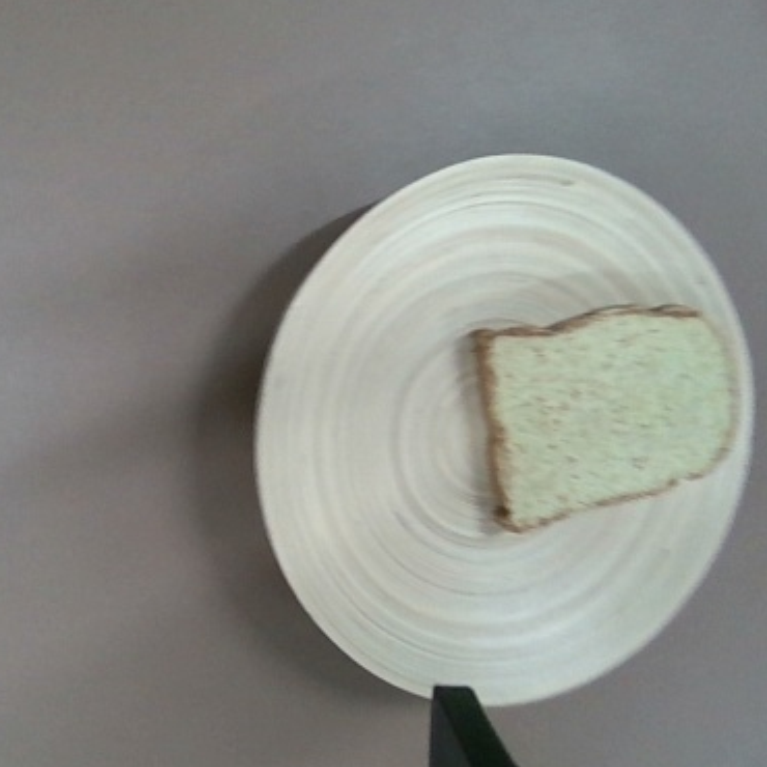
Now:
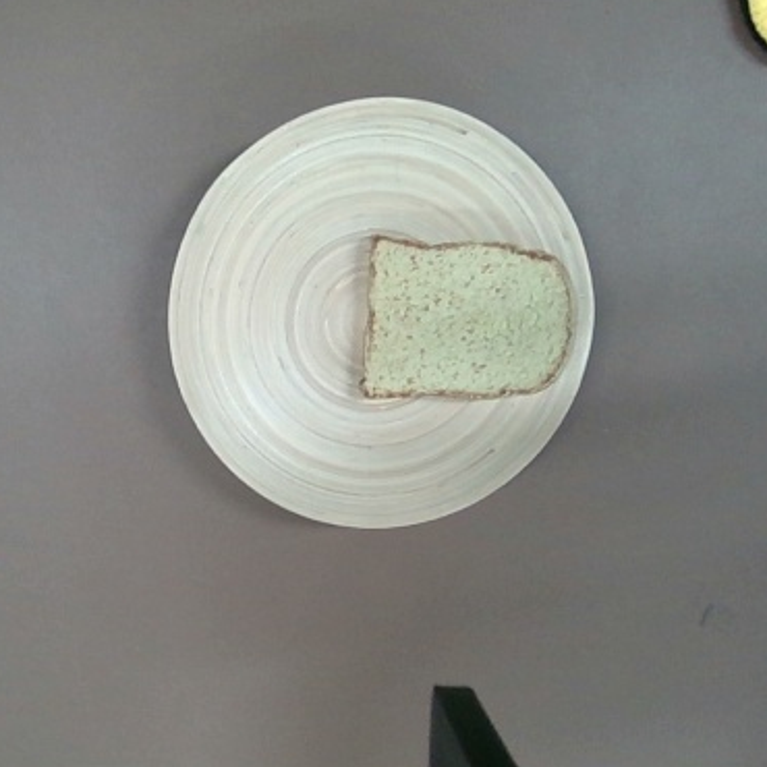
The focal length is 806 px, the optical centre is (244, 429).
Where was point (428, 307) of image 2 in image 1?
[566, 405]
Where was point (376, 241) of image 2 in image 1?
[484, 339]
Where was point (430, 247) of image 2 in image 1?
[549, 331]
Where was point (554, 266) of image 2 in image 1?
[703, 321]
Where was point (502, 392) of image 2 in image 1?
[671, 483]
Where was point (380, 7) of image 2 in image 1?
[411, 45]
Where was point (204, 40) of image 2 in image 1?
[203, 125]
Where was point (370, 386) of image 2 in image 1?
[517, 519]
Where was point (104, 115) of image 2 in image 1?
[91, 251]
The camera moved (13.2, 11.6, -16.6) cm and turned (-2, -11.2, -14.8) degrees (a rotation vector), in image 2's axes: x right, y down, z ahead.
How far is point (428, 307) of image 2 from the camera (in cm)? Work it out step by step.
In image 1: (566, 405)
Lens distortion: small
Without the rotation = (566, 405) rotated by (2, 11.2, 14.8) degrees = (764, 487)
Shift in x = 764 - 428 = 336 px
Pixels from centre = 764 - 244 = 520 px
Depth = (focal length · move right - pixels from centre · move ahead) / shift = (806 · 13.2 - 520 · (-16.6)) / 336 = (10639.2 - (-8632)) / 336 = 19271.2 / 336 = 57.4 cm
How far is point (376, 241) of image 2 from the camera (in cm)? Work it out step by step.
In image 1: (484, 339)
Lens distortion: small
Without the rotation = (484, 339) rotated by (2, 11.2, 14.8) degrees = (689, 393)
Shift in x = 689 - 376 = 313 px
Pixels from centre = 689 - 244 = 445 px
Depth = (focal length · move right - pixels from centre · move ahead) / shift = (806 · 13.2 - 445 · (-16.6)) / 313 = (10639.2 - (-7387)) / 313 = 18026.2 / 313 = 57.6 cm
